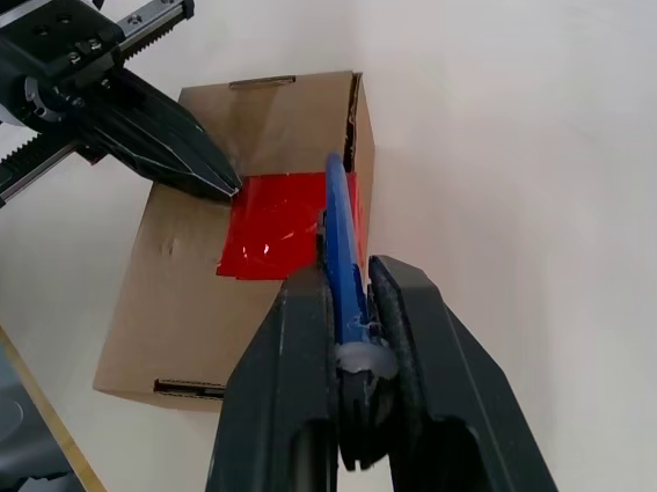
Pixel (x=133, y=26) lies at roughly 17.5 cm from the camera.
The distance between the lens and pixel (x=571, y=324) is 19.4 cm.
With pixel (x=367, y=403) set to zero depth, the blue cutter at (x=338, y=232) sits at 3.2 cm.
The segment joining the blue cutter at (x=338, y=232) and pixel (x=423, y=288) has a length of 2.5 cm.
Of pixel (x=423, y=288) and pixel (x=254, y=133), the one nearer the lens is pixel (x=423, y=288).
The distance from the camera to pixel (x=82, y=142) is 17.5 cm.
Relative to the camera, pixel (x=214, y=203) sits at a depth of 16.7 cm.
